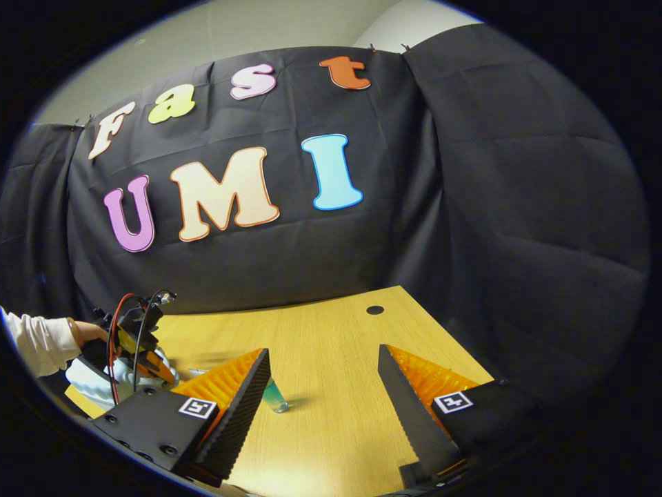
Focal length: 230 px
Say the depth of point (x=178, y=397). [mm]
It's about 58 millimetres away.
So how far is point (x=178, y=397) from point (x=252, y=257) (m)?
Roughly 0.702 metres.
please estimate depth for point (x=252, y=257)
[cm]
Close to 72.9 centimetres.
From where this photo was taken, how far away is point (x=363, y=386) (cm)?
37.4 centimetres from the camera.
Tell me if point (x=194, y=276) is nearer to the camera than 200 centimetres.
Yep
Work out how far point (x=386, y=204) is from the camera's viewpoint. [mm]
Looks like 766 millimetres.
